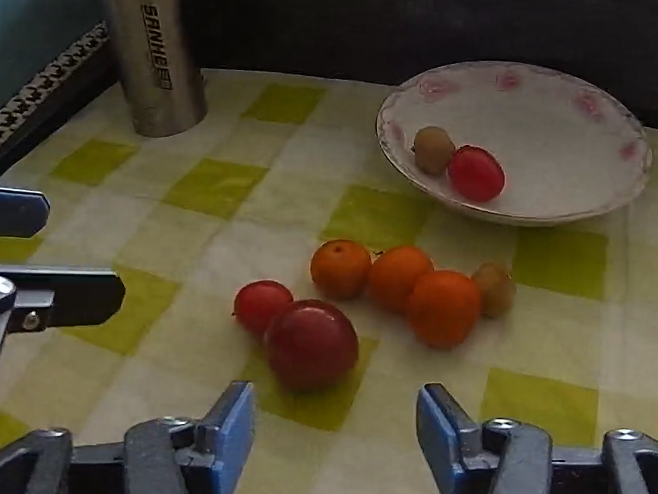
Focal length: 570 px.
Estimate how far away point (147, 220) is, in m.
0.351
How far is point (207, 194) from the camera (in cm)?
36.8
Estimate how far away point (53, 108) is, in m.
0.454
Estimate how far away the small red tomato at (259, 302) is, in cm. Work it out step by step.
True size ≈ 2.7 cm
Opposite edges: (241, 324), (277, 282)
Size in the image = √((277 − 241)² + (324 − 282)²) = 55 px
Depth = focal length × true size / size in the image = 570 × 2.7 / 55 = 28.0 cm
